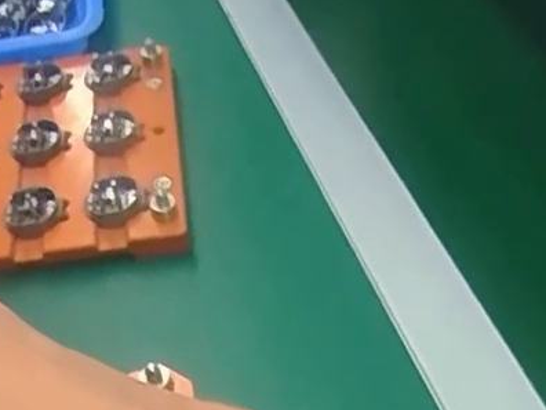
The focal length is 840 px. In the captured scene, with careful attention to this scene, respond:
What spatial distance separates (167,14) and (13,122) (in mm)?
172

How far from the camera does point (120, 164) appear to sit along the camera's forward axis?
1.432 ft

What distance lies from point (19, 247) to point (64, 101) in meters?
0.10

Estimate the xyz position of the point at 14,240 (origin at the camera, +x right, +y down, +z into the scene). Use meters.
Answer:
(-0.124, 0.017, 0.399)

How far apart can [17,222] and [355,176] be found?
0.604 ft

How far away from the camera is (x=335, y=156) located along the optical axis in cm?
48.5

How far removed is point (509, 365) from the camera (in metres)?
0.36

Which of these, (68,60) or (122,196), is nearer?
(122,196)

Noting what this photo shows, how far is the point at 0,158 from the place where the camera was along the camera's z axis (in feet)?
1.44

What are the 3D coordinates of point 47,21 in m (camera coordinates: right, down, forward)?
(-0.141, -0.115, 0.521)

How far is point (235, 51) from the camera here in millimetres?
526

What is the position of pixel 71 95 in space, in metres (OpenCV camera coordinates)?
(-0.115, -0.062, 0.474)

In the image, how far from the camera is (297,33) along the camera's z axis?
1.790ft

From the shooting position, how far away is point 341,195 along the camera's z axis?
0.48m

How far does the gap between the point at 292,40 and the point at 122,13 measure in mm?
144

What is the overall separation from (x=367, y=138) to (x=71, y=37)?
18.8cm

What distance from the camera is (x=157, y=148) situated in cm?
44.3

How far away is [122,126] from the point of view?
44.2cm

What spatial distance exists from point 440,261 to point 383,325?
0.05m
